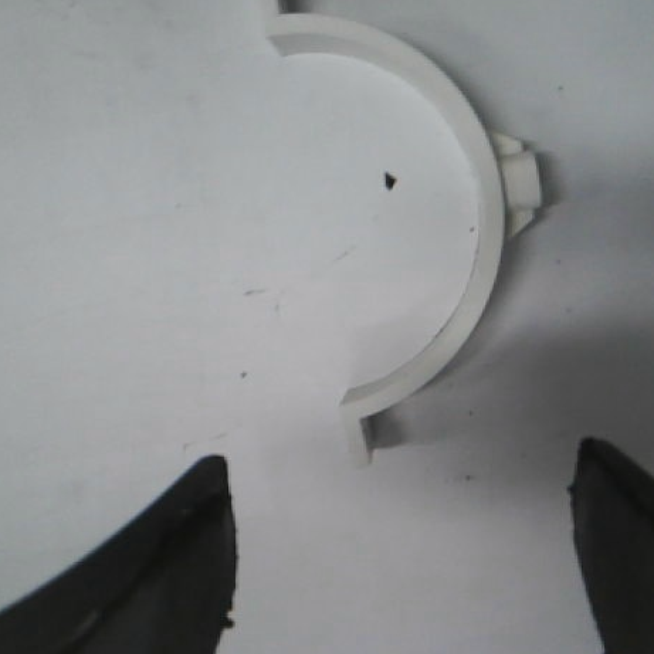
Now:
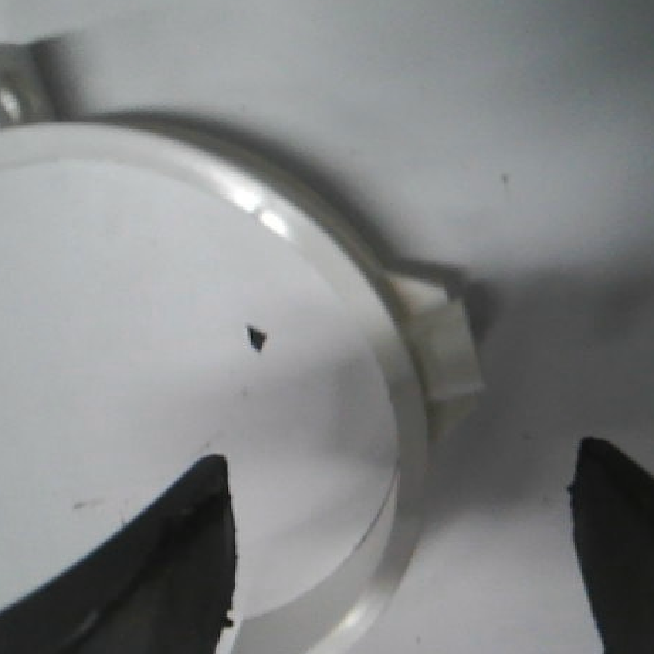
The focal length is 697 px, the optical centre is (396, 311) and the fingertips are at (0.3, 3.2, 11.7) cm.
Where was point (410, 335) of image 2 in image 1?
[501, 164]
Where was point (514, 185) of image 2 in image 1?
[567, 92]
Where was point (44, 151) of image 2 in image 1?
[302, 29]
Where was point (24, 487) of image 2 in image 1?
[214, 276]
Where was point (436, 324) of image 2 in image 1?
[517, 160]
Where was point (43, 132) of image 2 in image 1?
[305, 18]
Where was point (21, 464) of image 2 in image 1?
[216, 259]
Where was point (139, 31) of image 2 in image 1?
out of view
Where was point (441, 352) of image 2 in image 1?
[517, 175]
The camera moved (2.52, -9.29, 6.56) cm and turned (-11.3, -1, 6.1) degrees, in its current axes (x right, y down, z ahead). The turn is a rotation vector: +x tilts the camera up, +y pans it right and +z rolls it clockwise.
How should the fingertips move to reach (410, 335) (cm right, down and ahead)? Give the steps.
Same point in image 1: (501, 164)
Lens distortion: small
Corrected for the turn = (501, 164) rotated by (11.3, 1, -6.1) degrees = (496, 0)
Parallax in y = 0 - 335 = -335 px
Pixels from centre = 0 - 311 = -311 px
Depth = (focal length × move down - pixels from centre × move ahead) / parallax = (697 × (-9.29) - (-311) × 6.56) / (-335) = (-6475.13 - (-2040.16)) / (-335) = -4434.97 / (-335) = 13.2 cm
Right of the camera = (x - centre x) × depth / focal length = (410 - 396) × 13.2 / 697 = 0.3 cm
Down from the camera = (y - centre y) × depth / focal length = (335 - 311) × 13.2 / 697 = 0.5 cm
Offset = (right, down, depth) - fingertips = (0.3, 0.5, 13.2) - (0.3, 3.2, 11.7) = (0.0, -2.7, 1.5) cm
Between the fingers? no
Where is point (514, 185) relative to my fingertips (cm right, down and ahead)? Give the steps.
Same point in image 1: (567, 92)
Lens distortion: small
Corrected for the turn = (567, 92) rotated by (11.3, 1, -6.1) degrees = (562, -93)
Parallax in y = -93 - 185 = -278 px
Pixels from centre = -93 - 311 = -404 px
Depth = (focal length × move down - pixels from centre × move ahead) / parallax = (697 × (-9.29) - (-404) × 6.56) / (-278) = (-6475.13 - (-2650.24)) / (-278) = -3824.89 / (-278) = 13.8 cm
Right of the camera = (x - centre x) × depth / focal length = (514 - 396) × 13.8 / 697 = 2.3 cm
Down from the camera = (y - centre y) × depth / focal length = (185 - 311) × 13.8 / 697 = -2.5 cm
Offset = (right, down, depth) - fingertips = (2.3, -2.5, 13.8) - (0.3, 3.2, 11.7) = (2.0, -5.7, 2.1) cm
Between the fingers? no
